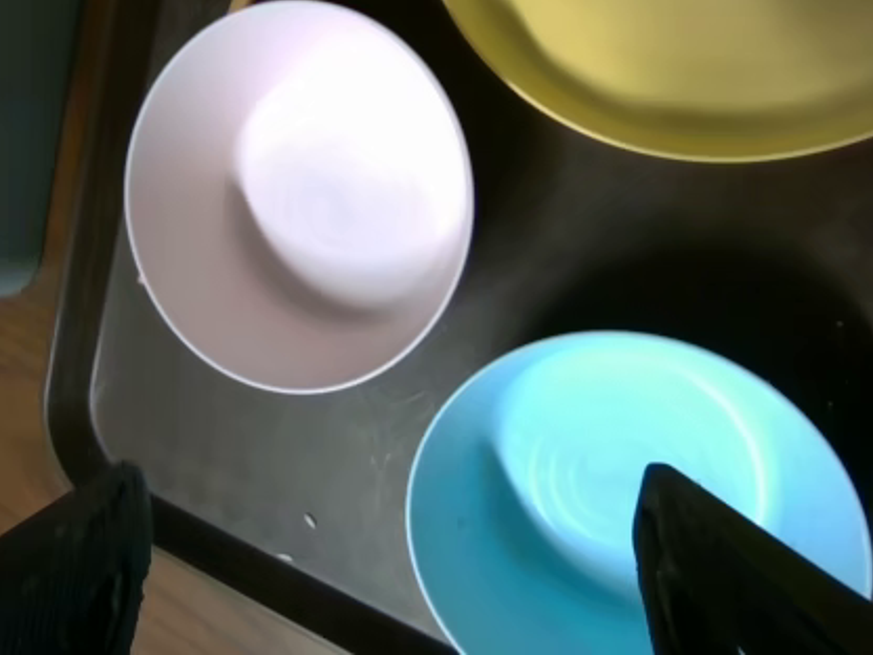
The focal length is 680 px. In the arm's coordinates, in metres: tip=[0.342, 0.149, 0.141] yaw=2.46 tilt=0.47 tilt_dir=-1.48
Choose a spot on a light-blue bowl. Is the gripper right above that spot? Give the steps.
Light-blue bowl: at (592, 404)
Going straight down, the gripper lands at: (510, 364)
Offset right in the picture ≈ 0.021 m
Offset up in the picture ≈ -0.020 m
Picture right, in the arm's axes = (cos(yaw), sin(yaw)) = (cos(2.46), sin(2.46)) = (-0.777, 0.630)
Picture up, in the arm's axes = (-sin(yaw), cos(yaw)) = (-0.630, -0.777)
Move = offset right × picture right + offset up × picture up = 0.021 × (-0.777, 0.630) + (-0.020) × (-0.630, -0.777) = (-0.004, 0.029) m
New position = tip + move = (0.342, 0.149) + (-0.004, 0.029) = (0.338, 0.178) m
Length of the move = √((-0.004)² + 0.029²) = 0.029 m
Lined up (within 0.02 m)? 0.029 ≥ 0.02, so no
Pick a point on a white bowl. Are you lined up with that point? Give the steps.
White bowl: at (299, 189)
Going straight down, the gripper lands at: (510, 364)
Offset right in the picture ≈ -0.088 m
Offset up in the picture ≈ 0.051 m
Picture right, in the arm's axes = (cos(yaw), sin(yaw)) = (cos(2.46), sin(2.46)) = (-0.777, 0.630)
Picture up, in the arm's axes = (-sin(yaw), cos(yaw)) = (-0.630, -0.777)
Move = offset right × picture right + offset up × picture up = -0.088 × (-0.777, 0.630) + 0.051 × (-0.630, -0.777) = (0.036, -0.095) m
New position = tip + move = (0.342, 0.149) + (0.036, -0.095) = (0.378, 0.054) m
Length of the move = √(0.036² + (-0.095)²) = 0.102 m
Lined up (within 0.02 m)? 0.102 ≥ 0.02, so no
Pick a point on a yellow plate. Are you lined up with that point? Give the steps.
Yellow plate: at (722, 28)
Going straight down, the gripper lands at: (510, 364)
Offset right in the picture ≈ 0.054 m
Offset up in the picture ≈ 0.100 m
Picture right, in the arm's axes = (cos(yaw), sin(yaw)) = (cos(2.46), sin(2.46)) = (-0.777, 0.630)
Picture up, in the arm's axes = (-sin(yaw), cos(yaw)) = (-0.630, -0.777)
Move = offset right × picture right + offset up × picture up = 0.054 × (-0.777, 0.630) + 0.100 × (-0.630, -0.777) = (-0.105, -0.044) m
New position = tip + move = (0.342, 0.149) + (-0.105, -0.044) = (0.237, 0.105) m
Length of the move = √((-0.105)² + (-0.044)²) = 0.114 m
Lined up (within 0.02 m)? 0.114 ≥ 0.02, so no
